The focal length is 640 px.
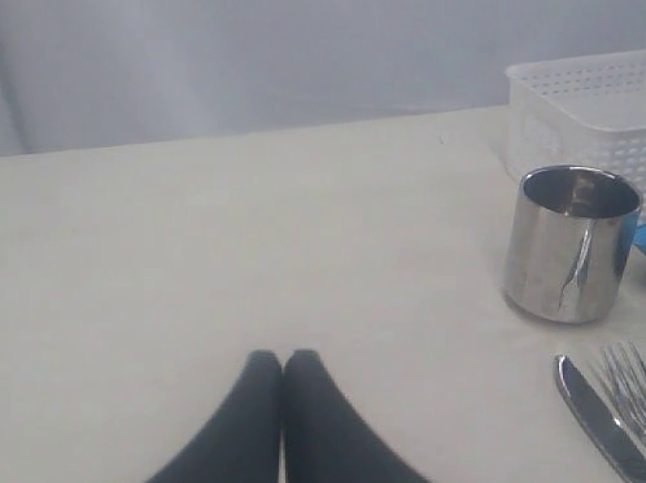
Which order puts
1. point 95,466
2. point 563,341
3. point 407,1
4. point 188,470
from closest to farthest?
point 188,470 < point 95,466 < point 563,341 < point 407,1

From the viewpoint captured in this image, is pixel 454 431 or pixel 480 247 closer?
pixel 454 431

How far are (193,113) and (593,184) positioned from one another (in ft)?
1.487

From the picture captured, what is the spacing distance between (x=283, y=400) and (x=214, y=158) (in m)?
0.561

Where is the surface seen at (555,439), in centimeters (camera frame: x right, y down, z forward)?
(11.9, 10.2, 33.8)

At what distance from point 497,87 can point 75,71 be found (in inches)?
18.44

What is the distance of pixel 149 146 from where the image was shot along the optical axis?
67.1 centimetres

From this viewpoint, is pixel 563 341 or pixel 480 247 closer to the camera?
pixel 563 341

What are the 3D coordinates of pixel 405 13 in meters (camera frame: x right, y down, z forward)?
(0.087, -0.242, 0.686)

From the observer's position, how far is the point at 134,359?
0.396 meters

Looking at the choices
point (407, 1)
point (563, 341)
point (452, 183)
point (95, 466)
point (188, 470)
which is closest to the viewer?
point (188, 470)

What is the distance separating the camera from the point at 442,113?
2.368ft

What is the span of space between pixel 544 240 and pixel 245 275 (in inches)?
8.02

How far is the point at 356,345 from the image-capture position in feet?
1.309

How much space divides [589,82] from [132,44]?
450 millimetres

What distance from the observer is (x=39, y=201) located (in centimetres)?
57.5

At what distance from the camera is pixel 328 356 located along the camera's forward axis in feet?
1.287

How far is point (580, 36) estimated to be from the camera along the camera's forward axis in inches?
28.74

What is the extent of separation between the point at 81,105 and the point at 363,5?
32.7cm

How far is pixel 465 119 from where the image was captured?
70.0cm

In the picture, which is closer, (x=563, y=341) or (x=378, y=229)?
(x=563, y=341)

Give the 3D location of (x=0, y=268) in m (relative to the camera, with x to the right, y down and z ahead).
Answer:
(-0.251, 0.021, 0.488)

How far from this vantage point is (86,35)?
0.654 meters
